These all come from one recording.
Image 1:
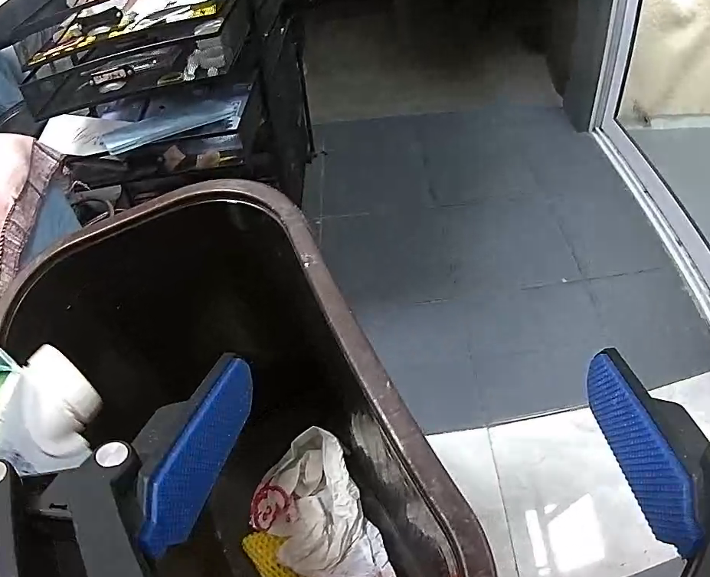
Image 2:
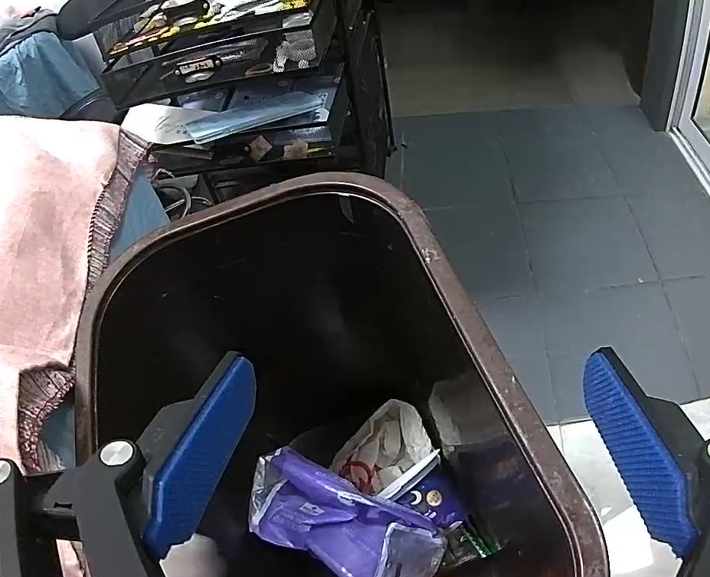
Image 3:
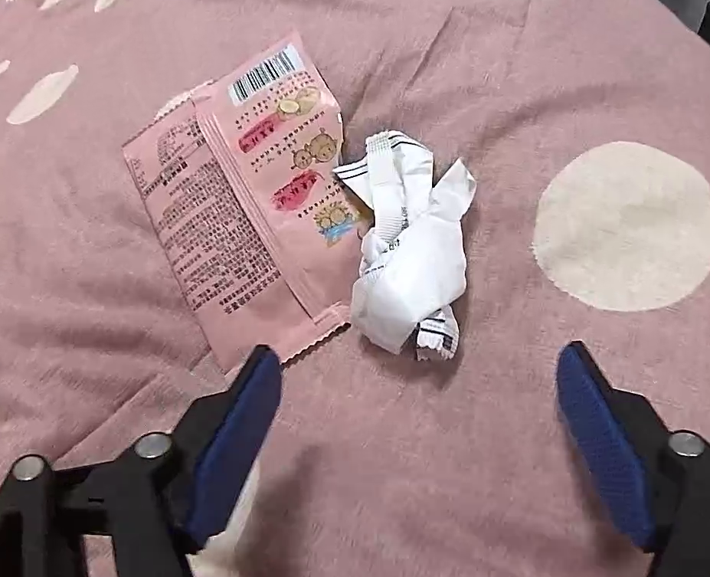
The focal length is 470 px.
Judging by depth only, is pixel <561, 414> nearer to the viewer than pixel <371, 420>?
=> yes
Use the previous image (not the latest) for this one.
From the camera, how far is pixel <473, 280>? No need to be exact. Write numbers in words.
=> three feet
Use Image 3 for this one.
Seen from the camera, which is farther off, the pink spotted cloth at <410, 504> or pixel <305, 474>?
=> pixel <305, 474>
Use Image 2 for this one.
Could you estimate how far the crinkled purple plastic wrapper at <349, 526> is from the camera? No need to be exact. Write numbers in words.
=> one foot
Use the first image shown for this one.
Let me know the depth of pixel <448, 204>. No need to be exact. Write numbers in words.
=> four feet
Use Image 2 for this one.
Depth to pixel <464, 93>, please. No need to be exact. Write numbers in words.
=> five feet
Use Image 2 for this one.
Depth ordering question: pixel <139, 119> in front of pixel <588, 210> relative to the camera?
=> yes
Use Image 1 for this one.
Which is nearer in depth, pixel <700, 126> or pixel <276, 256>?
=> pixel <276, 256>
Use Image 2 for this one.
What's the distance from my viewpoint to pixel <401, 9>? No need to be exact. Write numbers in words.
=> seven feet
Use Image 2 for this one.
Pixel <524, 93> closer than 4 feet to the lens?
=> no
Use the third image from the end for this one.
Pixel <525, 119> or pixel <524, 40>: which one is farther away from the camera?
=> pixel <524, 40>
